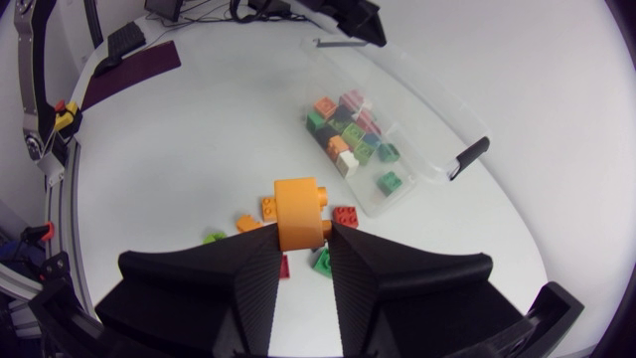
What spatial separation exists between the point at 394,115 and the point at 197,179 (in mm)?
373

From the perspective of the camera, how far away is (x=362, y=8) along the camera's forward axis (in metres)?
0.176

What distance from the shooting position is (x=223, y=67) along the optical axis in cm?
53.3

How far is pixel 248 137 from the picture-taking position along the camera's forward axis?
0.401m

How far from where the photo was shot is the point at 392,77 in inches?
15.10

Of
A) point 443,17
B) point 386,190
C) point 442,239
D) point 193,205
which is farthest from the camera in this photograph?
point 443,17

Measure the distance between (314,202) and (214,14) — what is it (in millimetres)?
1117

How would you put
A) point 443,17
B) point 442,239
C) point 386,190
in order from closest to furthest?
point 386,190
point 442,239
point 443,17

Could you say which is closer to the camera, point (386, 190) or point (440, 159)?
point (386, 190)

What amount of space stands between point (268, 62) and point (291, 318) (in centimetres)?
59.2

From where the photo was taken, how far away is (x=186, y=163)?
348 mm

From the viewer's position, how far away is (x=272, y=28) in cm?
73.6

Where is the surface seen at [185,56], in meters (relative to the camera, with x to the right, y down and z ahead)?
(-0.378, -0.340, 0.555)

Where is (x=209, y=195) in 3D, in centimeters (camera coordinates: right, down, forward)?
(-15.4, 4.3, 32.3)

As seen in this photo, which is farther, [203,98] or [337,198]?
[203,98]

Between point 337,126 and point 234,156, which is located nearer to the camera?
point 337,126

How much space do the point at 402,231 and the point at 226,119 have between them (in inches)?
15.11

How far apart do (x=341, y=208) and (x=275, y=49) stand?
54.4 cm

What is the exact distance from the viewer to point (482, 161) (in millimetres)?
493

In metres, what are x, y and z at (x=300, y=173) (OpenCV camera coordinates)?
(-0.014, 0.010, 0.374)

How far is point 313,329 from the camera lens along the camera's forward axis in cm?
23.6

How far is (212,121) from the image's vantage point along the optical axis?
41.2 cm

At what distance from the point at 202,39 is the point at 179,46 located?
86 millimetres
